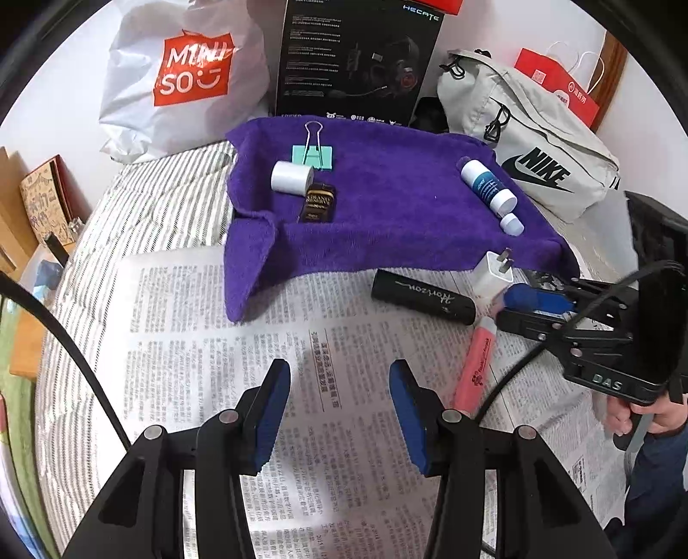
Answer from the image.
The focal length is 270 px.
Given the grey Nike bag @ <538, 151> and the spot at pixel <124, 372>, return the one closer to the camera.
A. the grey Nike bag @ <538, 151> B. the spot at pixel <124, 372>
B.
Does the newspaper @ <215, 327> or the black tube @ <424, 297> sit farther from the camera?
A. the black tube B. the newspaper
A.
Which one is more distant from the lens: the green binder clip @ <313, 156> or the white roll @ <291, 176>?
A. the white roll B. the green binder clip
B.
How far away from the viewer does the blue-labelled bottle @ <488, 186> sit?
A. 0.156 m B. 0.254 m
B.
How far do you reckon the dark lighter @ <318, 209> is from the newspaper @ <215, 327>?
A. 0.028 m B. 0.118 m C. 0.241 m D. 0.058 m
B.
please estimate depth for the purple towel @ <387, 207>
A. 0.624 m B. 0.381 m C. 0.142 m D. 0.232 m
D.
